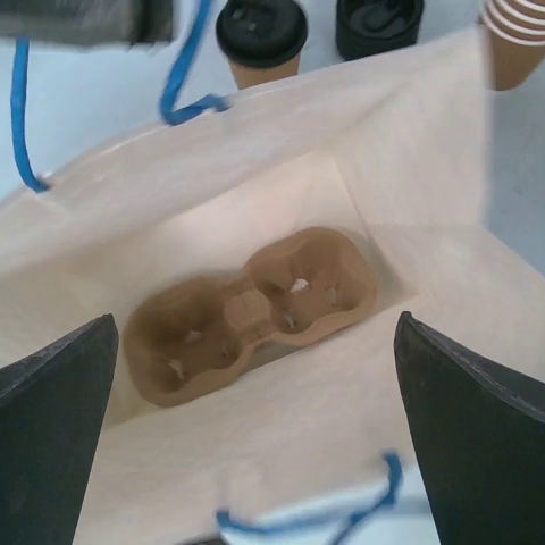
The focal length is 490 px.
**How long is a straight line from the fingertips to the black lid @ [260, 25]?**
397 millimeters.

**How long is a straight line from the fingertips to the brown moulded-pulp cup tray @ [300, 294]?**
319 millimeters.

